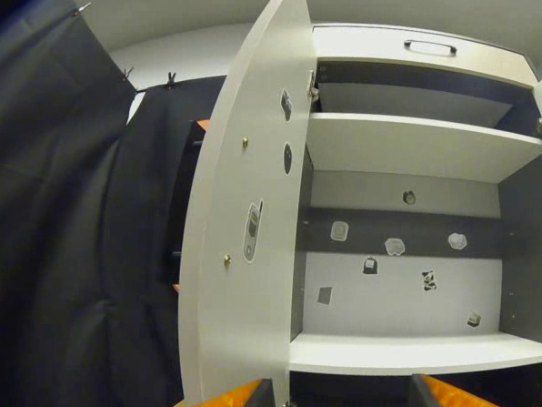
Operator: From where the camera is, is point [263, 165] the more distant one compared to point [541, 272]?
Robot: No.
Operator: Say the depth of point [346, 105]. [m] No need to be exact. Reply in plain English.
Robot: Depth: 0.66 m.
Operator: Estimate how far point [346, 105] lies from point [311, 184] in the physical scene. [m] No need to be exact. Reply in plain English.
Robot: roughly 0.24 m
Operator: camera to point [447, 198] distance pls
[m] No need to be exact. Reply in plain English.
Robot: Maybe 0.57 m.
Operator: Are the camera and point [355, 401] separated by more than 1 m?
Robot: No.
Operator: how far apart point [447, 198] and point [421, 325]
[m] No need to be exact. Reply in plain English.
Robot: Somewhere around 0.34 m.
